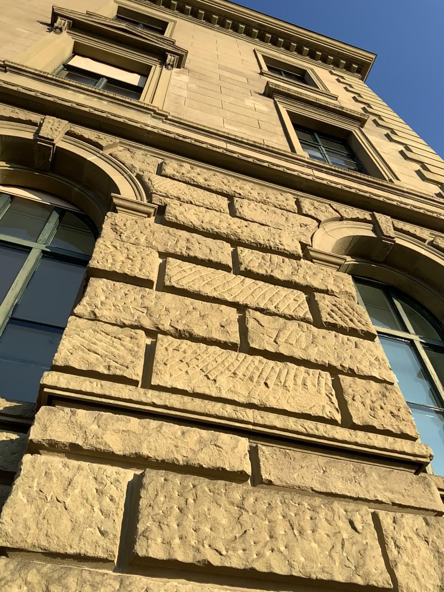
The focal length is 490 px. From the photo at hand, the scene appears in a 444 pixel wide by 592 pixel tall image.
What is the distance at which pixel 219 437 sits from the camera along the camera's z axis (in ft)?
9.14

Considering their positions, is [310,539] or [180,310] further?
[180,310]

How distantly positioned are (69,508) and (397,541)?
1.68 m

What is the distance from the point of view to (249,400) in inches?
121

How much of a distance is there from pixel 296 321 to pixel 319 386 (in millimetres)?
670

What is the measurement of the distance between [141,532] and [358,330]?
2.48 m

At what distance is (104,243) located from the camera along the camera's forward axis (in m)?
3.98

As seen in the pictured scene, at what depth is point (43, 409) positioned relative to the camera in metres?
2.57

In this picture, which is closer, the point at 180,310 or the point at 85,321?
the point at 85,321

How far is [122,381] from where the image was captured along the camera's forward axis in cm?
286

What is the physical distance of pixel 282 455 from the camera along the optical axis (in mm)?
2844

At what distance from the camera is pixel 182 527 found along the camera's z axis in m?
2.25

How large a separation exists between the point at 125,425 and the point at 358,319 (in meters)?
2.30

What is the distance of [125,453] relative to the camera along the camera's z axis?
8.20 feet

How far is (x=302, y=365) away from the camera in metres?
3.49

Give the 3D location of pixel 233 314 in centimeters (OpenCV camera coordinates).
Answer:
(10, 18, 373)

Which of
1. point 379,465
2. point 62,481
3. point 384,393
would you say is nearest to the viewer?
point 62,481

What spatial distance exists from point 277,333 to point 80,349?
58.1 inches

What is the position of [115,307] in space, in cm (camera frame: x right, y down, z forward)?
(-73, 12, 339)

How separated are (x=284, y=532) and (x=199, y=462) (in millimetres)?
538

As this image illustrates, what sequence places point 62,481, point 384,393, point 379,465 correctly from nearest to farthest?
point 62,481, point 379,465, point 384,393

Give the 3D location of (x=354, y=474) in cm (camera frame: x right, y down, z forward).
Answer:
(78, 108, 290)
